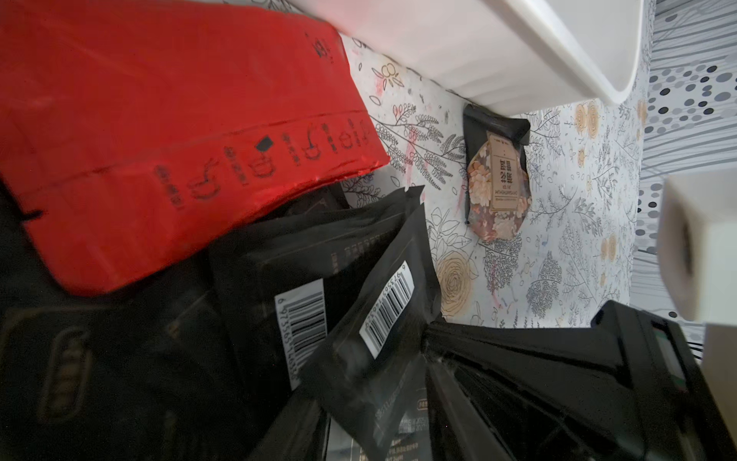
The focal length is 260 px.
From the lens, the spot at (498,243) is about 19 centimeters away.
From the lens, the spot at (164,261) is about 5 centimeters away.
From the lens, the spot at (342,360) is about 8 centimeters away.
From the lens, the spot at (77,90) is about 5 centimeters away.
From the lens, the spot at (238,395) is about 7 centimeters away.
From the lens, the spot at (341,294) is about 9 centimeters away.
